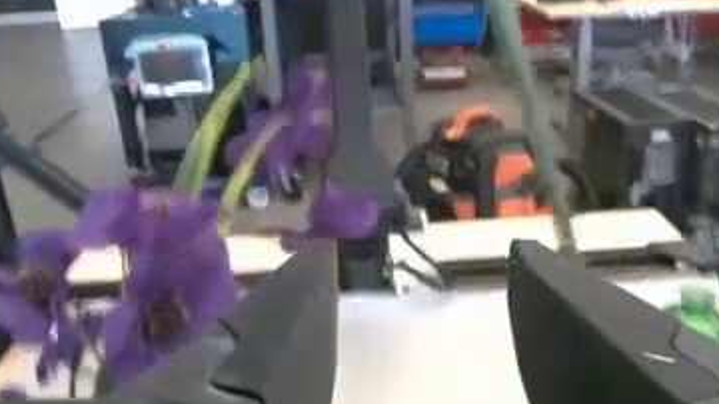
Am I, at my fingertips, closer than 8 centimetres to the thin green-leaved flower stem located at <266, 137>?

nope

